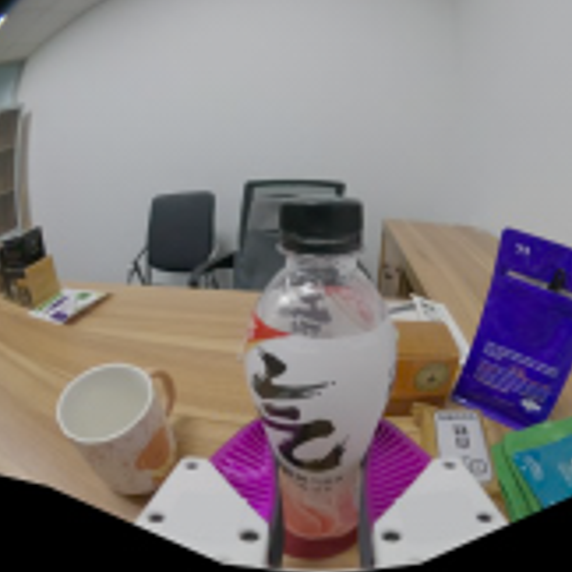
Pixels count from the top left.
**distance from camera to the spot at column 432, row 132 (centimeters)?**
I'd estimate 128.3 centimeters.

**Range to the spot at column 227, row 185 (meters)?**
Approximately 1.565 meters.

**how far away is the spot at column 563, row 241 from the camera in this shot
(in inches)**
23.3 inches from the camera.

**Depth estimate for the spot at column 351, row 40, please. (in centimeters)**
117.2 centimeters, roughly.

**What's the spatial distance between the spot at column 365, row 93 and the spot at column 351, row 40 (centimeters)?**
~33.1 centimeters

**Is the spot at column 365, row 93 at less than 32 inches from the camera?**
No.

